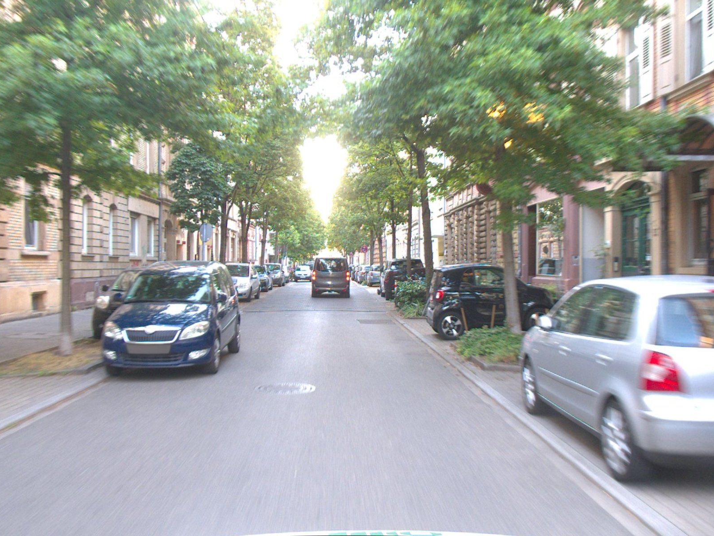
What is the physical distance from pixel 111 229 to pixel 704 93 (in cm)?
2116

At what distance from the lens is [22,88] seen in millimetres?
8452

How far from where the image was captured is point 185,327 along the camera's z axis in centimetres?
1005

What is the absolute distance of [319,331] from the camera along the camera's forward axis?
1754cm

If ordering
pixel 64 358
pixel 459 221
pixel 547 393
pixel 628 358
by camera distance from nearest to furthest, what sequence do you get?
pixel 628 358, pixel 547 393, pixel 64 358, pixel 459 221

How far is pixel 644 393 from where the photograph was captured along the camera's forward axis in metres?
5.10

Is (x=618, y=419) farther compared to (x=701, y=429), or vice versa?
(x=618, y=419)

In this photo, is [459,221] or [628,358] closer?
[628,358]

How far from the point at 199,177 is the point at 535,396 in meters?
17.8

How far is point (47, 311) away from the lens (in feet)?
65.4

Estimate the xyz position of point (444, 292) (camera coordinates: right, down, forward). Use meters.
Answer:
(1.83, 0.49, 15.16)

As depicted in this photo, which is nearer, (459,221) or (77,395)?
(77,395)

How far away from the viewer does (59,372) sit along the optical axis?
10.6m

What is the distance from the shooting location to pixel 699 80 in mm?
13323

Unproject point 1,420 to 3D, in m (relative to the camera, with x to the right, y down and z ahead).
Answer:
(-3.74, 1.52, 7.53)

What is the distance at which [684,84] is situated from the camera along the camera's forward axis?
46.2 feet

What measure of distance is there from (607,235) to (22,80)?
1602 centimetres

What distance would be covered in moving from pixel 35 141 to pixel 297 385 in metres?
4.78

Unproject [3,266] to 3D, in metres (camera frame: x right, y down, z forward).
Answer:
(-8.57, -0.03, 17.36)

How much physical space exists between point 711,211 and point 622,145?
3.76 metres

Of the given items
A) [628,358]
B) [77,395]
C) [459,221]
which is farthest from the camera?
[459,221]

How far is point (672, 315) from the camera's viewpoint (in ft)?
16.2

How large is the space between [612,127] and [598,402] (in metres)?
7.25
